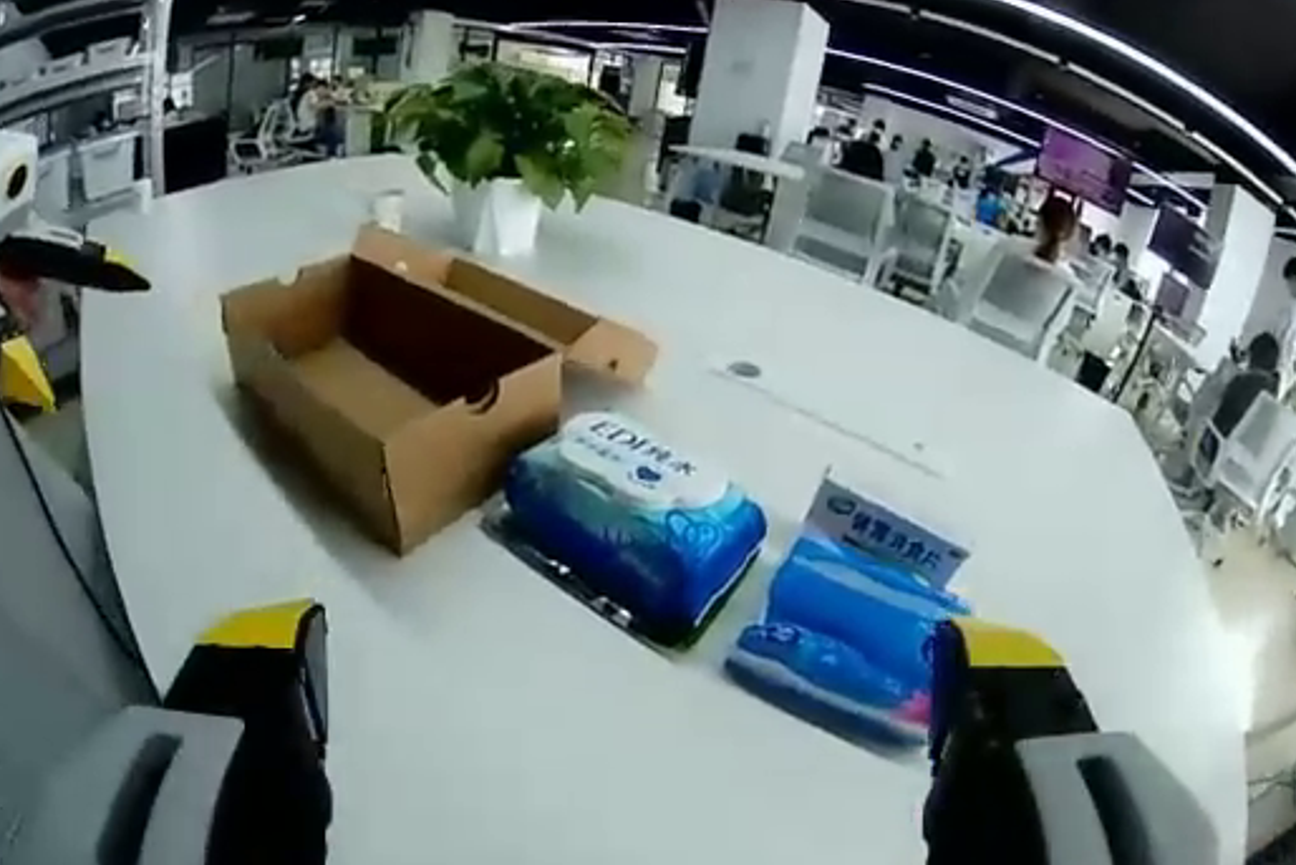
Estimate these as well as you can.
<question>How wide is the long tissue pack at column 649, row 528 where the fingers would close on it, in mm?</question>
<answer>105 mm.</answer>
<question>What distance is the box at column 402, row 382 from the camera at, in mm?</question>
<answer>457 mm.</answer>
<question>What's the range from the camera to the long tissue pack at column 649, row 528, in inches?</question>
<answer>10.9 in.</answer>
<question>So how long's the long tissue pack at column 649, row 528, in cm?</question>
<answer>14.8 cm.</answer>
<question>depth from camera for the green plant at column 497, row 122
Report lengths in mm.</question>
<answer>676 mm.</answer>
